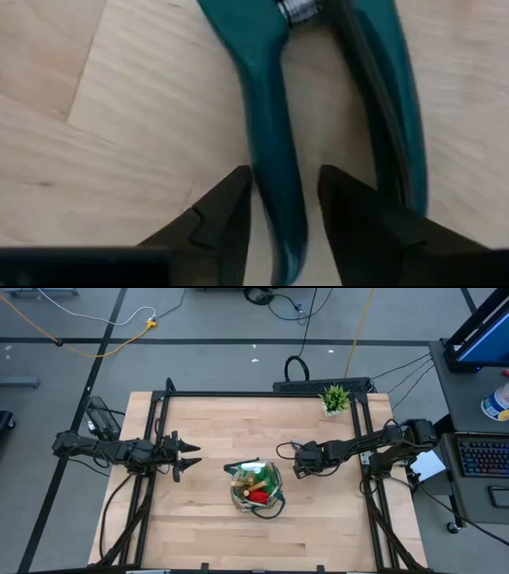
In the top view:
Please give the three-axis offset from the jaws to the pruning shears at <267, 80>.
0.2 in left, then 1.4 in up, then 0.3 in back
